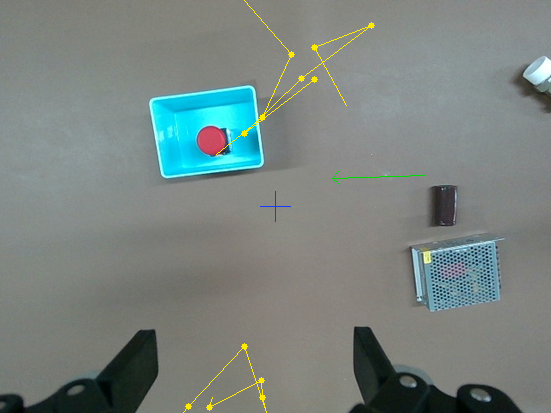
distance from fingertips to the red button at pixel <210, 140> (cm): 33
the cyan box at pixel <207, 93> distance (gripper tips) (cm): 36
